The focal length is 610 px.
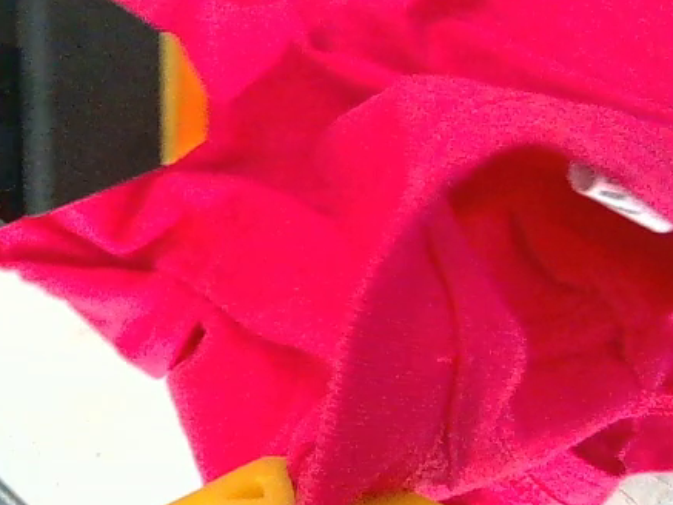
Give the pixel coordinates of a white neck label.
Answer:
(619, 197)

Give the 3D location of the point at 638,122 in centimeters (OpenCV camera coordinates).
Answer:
(9.9, -4.3, 20.7)

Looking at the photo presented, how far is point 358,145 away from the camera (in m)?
0.239

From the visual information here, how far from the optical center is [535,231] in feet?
0.674

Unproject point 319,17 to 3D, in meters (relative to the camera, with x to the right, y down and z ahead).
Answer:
(-0.008, -0.102, 0.266)

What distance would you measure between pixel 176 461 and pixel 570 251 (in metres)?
0.204

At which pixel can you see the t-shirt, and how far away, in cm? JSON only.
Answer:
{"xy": [499, 80], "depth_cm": 23.2}

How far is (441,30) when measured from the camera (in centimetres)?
24.2

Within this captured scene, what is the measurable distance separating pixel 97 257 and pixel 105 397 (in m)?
0.080

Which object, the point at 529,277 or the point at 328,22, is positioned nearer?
the point at 529,277

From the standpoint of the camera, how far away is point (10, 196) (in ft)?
0.456

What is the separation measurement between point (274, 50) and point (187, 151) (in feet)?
0.356

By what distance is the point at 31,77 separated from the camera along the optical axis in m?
0.138

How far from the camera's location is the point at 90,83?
0.477 ft

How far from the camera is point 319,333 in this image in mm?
232

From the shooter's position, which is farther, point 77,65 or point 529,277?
point 529,277

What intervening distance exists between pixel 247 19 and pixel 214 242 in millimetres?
96

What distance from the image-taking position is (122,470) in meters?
0.303
